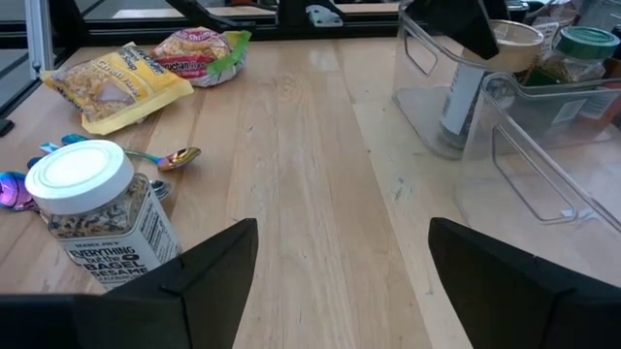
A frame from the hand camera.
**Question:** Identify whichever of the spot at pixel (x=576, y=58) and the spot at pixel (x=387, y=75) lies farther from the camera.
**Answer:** spot at pixel (x=387, y=75)

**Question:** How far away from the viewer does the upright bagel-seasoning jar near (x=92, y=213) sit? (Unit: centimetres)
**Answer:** 15.8

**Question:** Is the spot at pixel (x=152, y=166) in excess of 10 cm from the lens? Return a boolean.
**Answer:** true

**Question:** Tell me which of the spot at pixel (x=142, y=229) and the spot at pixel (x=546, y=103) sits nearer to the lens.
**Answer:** spot at pixel (x=142, y=229)

